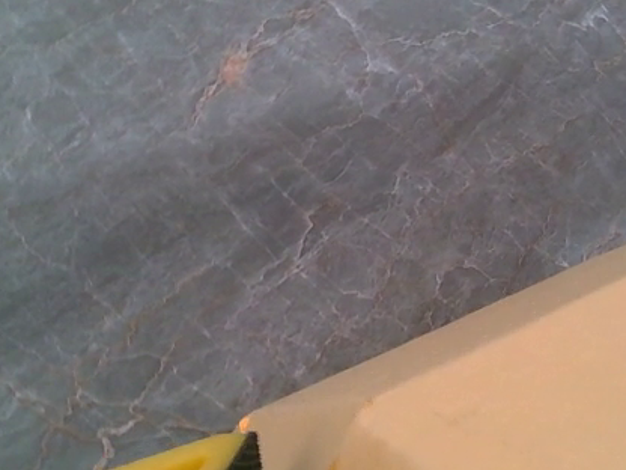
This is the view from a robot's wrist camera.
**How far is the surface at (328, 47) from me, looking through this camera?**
The camera is 26.9 cm from the surface at (328, 47).

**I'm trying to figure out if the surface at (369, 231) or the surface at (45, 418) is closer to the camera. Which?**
The surface at (45, 418) is closest.

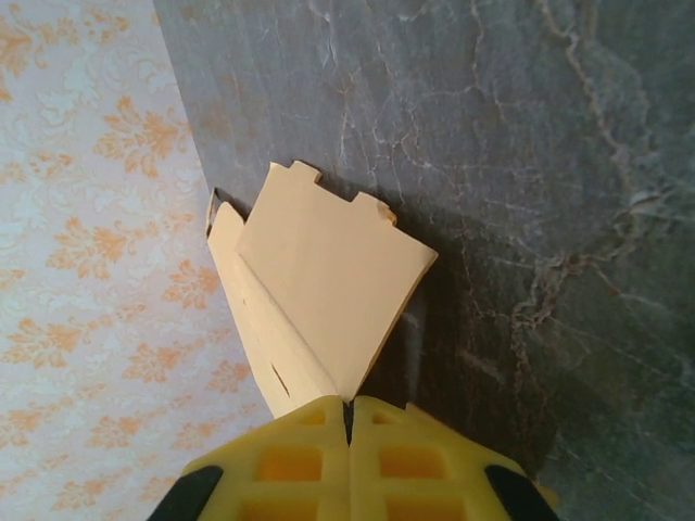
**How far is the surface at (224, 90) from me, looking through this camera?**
The camera is 19.6 cm from the surface at (224, 90).

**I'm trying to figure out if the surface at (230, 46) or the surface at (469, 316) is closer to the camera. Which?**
The surface at (469, 316) is closest.

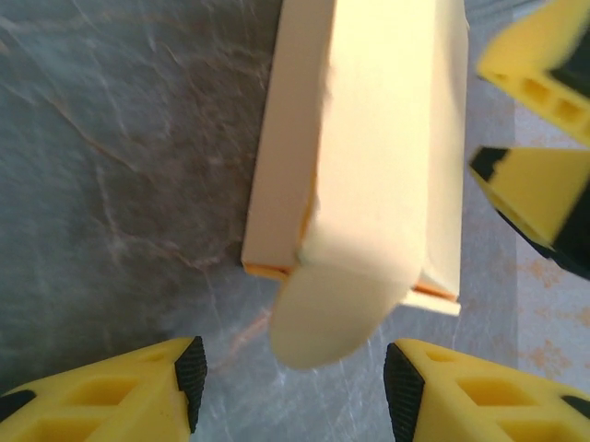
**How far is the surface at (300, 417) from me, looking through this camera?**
The camera is 14.1 cm from the surface at (300, 417).

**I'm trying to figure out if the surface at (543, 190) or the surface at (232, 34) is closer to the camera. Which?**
The surface at (232, 34) is closest.

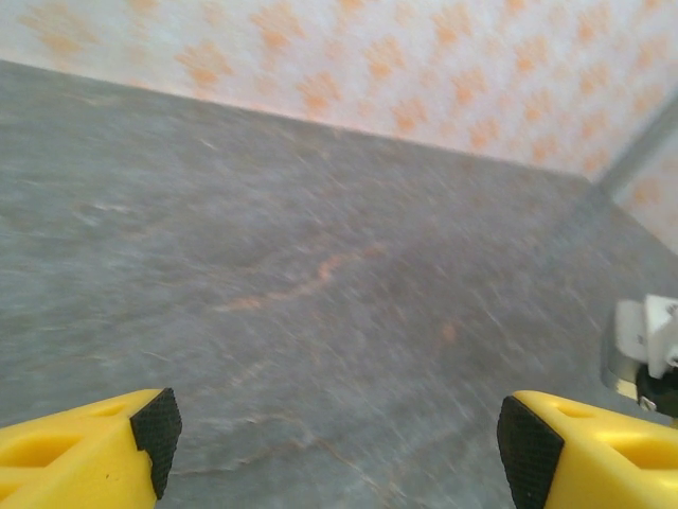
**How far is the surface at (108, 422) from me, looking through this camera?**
The camera is 7.3 cm from the surface at (108, 422).

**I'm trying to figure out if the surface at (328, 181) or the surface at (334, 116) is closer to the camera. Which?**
The surface at (328, 181) is closest.

